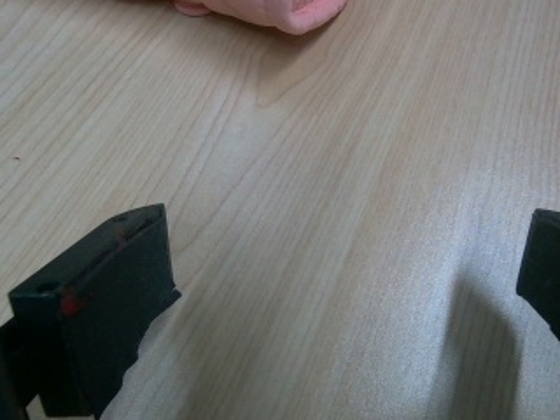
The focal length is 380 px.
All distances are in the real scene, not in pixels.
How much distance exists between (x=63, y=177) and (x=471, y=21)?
16.4cm

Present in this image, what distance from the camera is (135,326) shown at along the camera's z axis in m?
0.081

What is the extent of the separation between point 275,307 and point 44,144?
0.319 ft

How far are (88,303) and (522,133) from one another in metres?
0.135

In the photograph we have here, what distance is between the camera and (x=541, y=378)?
0.090m

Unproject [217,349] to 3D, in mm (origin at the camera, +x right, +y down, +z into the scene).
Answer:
(-16, 36, 99)

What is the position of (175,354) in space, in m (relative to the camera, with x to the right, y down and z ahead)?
(-0.027, 0.037, 0.100)

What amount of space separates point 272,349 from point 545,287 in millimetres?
66

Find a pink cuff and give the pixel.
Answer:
(280,9)

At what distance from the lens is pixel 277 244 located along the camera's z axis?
11.1 centimetres

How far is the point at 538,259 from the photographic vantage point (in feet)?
0.261

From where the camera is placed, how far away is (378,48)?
146 millimetres

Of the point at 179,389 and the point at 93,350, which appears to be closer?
the point at 93,350

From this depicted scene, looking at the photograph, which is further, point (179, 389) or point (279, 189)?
point (279, 189)

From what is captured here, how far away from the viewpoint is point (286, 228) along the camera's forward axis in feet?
0.372

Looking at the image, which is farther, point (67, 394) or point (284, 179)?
point (284, 179)

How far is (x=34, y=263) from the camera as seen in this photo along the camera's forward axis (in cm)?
11.4

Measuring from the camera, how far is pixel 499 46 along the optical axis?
0.143m
